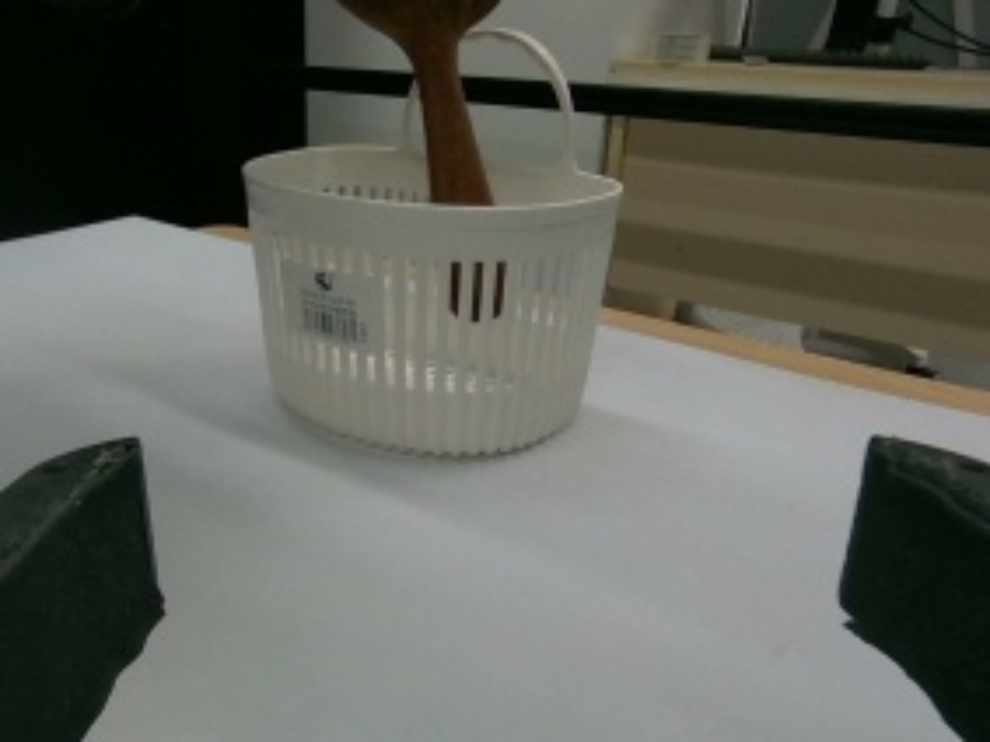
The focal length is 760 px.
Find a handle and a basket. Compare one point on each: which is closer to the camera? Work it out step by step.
Handle: pixel (453, 131), depth ≈ 31.2 cm
Basket: pixel (439, 334), depth ≈ 28.3 cm
Compare the depths: 28.3 < 31.2
Closer: basket
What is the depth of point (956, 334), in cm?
123.7
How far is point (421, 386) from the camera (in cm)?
29.2
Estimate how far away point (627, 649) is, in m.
0.217
